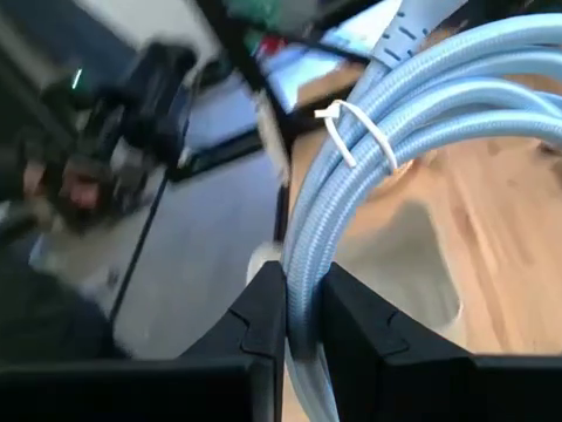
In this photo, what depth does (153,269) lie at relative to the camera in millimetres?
2127

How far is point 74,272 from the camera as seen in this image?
2539mm

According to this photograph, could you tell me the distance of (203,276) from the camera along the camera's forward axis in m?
1.884

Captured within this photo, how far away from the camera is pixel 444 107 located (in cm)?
9.7

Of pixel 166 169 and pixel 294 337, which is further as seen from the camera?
pixel 166 169

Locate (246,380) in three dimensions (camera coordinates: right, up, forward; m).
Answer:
(-0.003, -0.016, 0.035)

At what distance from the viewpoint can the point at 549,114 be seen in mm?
106

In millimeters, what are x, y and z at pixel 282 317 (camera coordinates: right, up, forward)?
(0, -21, 75)

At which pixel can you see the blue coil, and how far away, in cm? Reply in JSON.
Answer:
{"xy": [300, 264], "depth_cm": 9.5}

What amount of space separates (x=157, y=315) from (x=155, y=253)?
47.5 cm

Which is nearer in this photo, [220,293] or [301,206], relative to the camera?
[301,206]

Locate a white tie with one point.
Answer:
(378,137)

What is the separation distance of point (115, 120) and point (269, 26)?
306 mm

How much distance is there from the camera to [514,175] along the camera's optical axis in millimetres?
431

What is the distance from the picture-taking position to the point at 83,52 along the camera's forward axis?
8.253ft

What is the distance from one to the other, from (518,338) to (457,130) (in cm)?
30.9

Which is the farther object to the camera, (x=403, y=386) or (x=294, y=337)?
(x=294, y=337)

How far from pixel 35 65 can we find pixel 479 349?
2829 mm

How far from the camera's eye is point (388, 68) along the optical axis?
10.1cm
